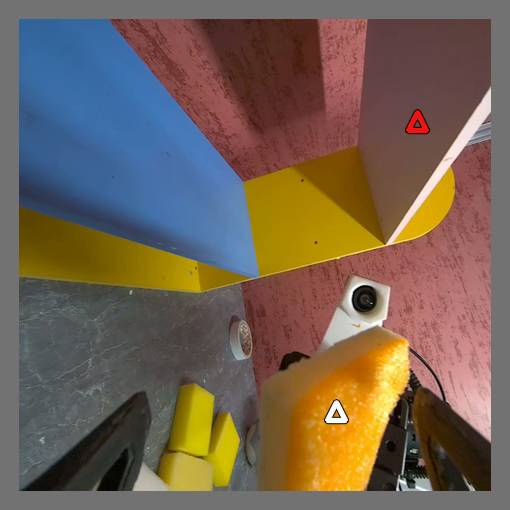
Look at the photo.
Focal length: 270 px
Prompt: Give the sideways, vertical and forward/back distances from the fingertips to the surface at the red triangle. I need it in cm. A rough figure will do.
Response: Move 12 cm right, 8 cm up and 20 cm forward.

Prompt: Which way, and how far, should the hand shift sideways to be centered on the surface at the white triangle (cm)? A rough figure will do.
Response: Approximately 2 cm right.

